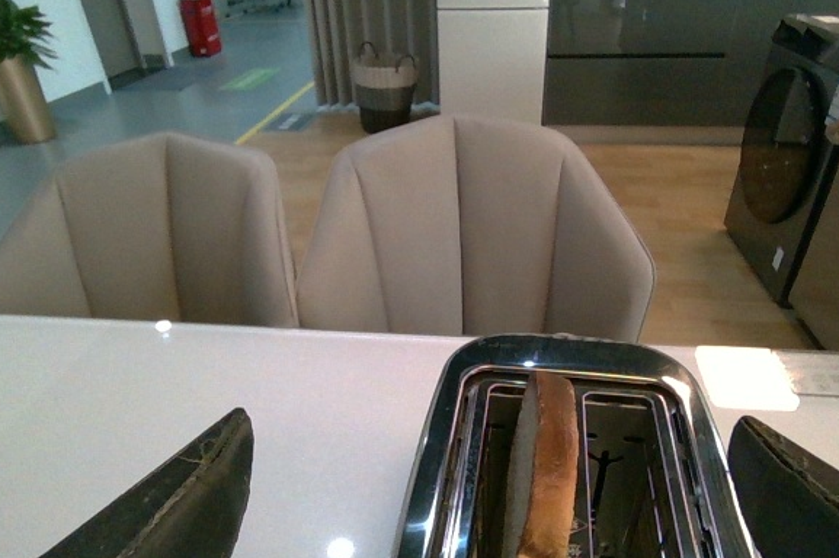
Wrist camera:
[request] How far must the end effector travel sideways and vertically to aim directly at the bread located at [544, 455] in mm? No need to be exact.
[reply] Adjust 33 mm to the right and 100 mm down.
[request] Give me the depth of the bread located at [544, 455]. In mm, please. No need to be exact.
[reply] Close to 232 mm.
